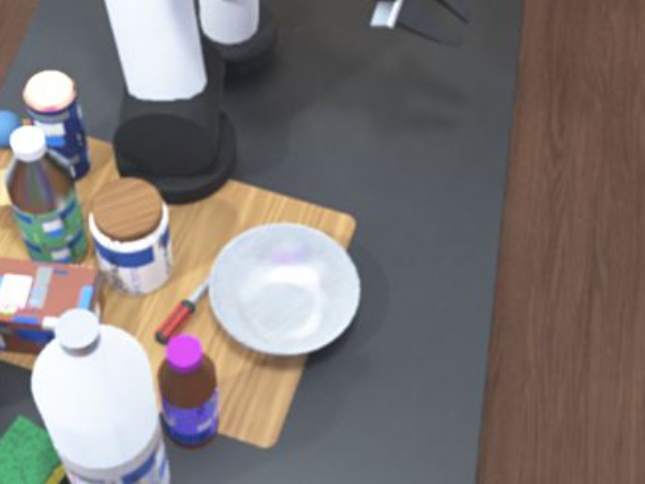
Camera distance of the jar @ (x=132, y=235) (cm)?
Approx. 96.8 cm
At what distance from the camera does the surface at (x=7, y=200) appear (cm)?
Approx. 106.1 cm
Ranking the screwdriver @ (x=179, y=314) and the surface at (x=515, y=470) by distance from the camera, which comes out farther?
The surface at (x=515, y=470)
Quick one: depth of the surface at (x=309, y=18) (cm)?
Approx. 129.5 cm
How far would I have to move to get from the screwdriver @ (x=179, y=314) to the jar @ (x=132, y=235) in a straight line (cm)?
Approx. 11.0 cm
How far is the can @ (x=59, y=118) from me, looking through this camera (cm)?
Approx. 103.5 cm
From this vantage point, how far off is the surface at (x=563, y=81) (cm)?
Approx. 232.0 cm
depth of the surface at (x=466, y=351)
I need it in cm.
Approx. 105.4 cm
